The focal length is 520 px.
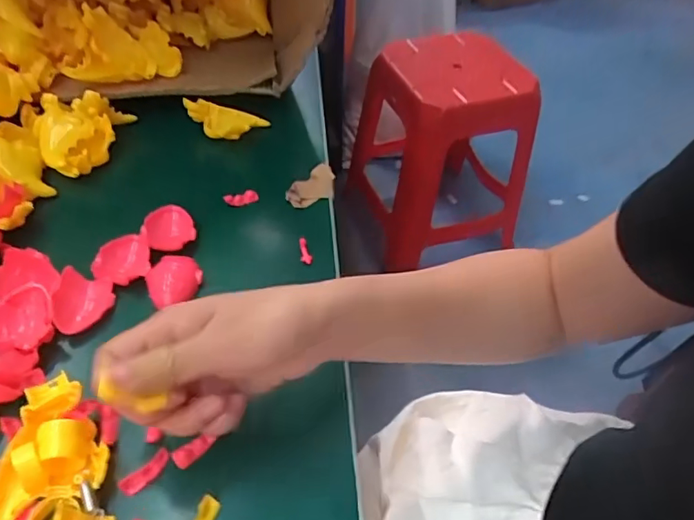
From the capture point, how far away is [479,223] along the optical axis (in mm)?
1401

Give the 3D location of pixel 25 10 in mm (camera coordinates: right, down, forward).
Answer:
(-294, -228, 477)

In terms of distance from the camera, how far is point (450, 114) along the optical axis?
1.11 meters

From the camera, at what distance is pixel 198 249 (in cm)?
40.2

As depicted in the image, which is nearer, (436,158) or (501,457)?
(501,457)

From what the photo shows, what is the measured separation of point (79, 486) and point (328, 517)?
0.14 m

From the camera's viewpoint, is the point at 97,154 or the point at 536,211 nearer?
the point at 97,154

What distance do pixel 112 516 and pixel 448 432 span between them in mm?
273

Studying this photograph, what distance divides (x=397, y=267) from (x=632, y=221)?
105.8cm

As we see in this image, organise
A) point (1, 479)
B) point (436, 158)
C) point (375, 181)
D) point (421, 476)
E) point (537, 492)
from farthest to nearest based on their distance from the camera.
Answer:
point (375, 181) → point (436, 158) → point (421, 476) → point (537, 492) → point (1, 479)

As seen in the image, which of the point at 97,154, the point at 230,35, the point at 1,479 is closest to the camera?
the point at 1,479

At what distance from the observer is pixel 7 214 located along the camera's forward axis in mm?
384

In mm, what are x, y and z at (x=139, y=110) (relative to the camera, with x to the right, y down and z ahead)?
(-197, -142, 495)

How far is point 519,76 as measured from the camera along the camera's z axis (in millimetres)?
1181

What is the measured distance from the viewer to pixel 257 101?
509 mm

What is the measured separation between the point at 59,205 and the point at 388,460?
1.130 ft

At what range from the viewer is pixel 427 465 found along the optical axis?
0.41 meters

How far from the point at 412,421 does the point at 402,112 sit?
80.8 cm

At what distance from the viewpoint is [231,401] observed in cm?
27.5

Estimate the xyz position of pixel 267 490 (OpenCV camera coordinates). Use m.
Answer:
(-0.046, 0.134, 0.304)

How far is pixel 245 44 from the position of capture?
588 millimetres

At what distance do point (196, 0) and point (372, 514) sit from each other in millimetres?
554
